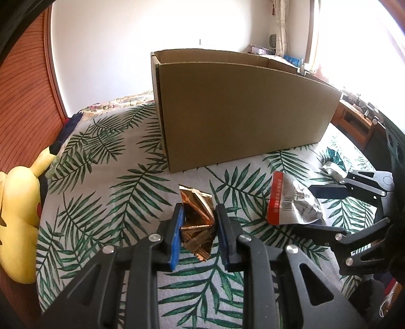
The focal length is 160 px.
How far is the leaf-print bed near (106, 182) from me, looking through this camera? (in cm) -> 16.7 centimeters
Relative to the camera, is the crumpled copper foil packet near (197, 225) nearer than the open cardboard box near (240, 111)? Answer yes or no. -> Yes
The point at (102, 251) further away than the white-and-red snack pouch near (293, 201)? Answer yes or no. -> No
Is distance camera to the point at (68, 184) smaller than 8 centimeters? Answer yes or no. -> No
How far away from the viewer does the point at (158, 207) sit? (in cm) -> 15.0 centimeters
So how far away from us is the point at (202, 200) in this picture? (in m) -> 0.116 meters
